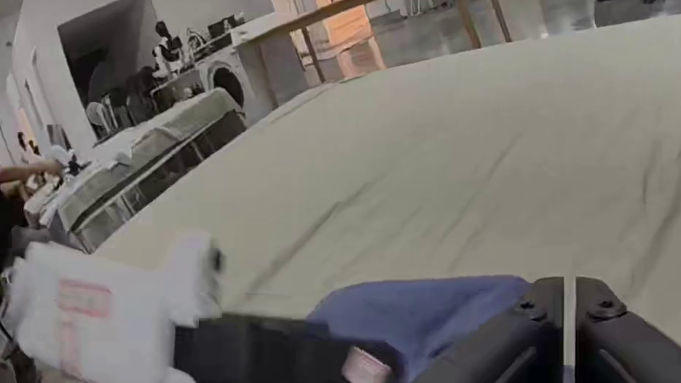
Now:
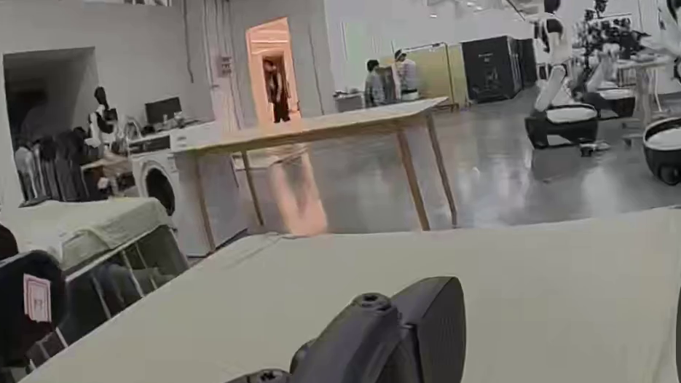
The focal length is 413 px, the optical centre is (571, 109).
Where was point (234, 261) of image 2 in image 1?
[291, 108]
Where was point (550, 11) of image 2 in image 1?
out of view
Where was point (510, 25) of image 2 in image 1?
out of view
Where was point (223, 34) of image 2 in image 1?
out of view
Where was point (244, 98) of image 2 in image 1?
out of view
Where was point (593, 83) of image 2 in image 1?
out of view
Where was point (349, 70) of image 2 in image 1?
out of view
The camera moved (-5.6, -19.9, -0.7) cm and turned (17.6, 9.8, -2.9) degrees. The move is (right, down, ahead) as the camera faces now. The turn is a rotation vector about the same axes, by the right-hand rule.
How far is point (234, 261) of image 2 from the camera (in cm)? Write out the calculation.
Same point in image 1: (291, 108)
Lens distortion: too large to triangulate
Depth by eye ~ 96.2 cm
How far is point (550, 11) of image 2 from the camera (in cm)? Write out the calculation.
Same point in image 1: out of view, so can't triangulate
Depth by eye ~ 401.1 cm
